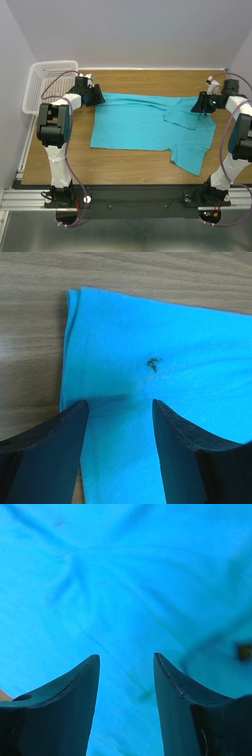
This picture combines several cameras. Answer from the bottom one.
Question: Current distance from fingertips to the turquoise t-shirt at (132, 583)?
[1] 17.0 cm
[2] 9.1 cm
Answer: [2]

Question: What forward advance puts the fingertips level with the small dark square at (245, 651)?
[1] 8.1 cm
[2] 1.9 cm
[3] 16.5 cm
[4] 4.0 cm
Answer: [2]

Question: In which lateral direction, left or right, does the small dark square at (245, 651) sit relative to the gripper?
[1] left
[2] right
Answer: [2]

